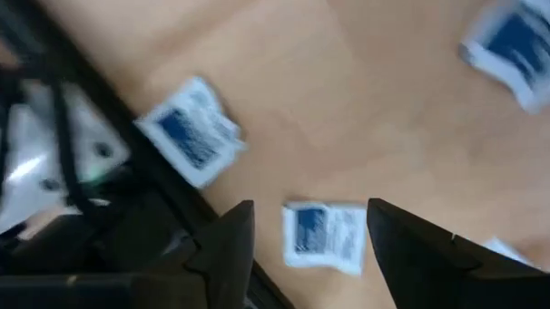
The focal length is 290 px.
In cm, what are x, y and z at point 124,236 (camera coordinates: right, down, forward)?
(-6.5, 3.5, 12.7)

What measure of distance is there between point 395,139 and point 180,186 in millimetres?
116

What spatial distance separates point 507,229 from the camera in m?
0.151

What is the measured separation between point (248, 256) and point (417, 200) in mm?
105

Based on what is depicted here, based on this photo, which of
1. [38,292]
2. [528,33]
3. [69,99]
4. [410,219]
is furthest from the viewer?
[69,99]

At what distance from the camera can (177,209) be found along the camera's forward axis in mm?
159

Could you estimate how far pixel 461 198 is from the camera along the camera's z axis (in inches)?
5.84

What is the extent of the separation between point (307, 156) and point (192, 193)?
0.070m

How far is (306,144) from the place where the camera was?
0.152 m

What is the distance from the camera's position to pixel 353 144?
14.6 cm

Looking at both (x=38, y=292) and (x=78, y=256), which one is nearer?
(x=38, y=292)

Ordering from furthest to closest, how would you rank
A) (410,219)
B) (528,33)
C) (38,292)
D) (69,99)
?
(69,99) > (528,33) > (410,219) > (38,292)

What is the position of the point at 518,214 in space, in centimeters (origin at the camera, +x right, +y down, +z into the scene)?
(12.5, 3.1, 14.6)

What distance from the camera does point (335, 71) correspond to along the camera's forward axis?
0.430 ft

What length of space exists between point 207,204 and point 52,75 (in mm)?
102

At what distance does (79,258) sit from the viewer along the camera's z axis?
11.7 cm

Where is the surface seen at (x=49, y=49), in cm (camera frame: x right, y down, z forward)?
(-10.2, -4.8, 13.4)

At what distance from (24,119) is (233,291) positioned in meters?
0.136

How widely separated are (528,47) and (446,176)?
0.208ft

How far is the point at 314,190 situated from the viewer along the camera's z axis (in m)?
0.165

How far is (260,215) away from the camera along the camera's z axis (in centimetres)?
18.2

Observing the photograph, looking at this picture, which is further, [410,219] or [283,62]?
[283,62]
